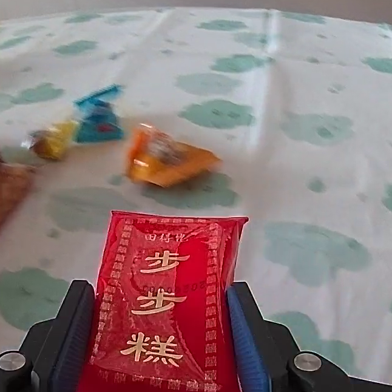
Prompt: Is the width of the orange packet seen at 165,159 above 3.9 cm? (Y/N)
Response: Y

